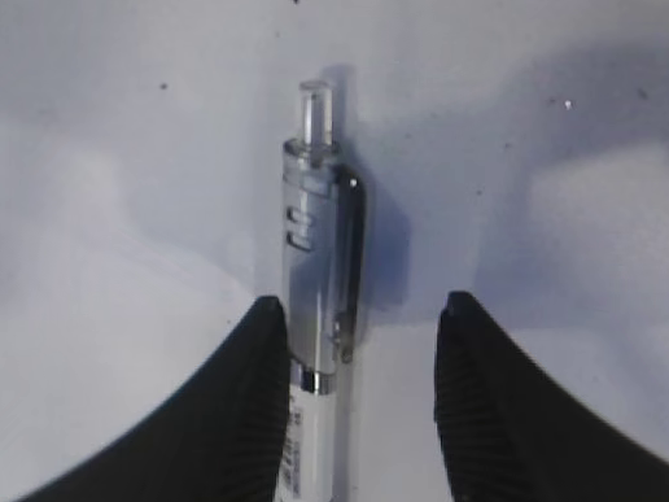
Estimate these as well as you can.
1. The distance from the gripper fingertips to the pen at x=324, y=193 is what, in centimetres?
Estimated at 2.4 cm.
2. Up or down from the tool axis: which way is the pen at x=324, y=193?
You'd move up.
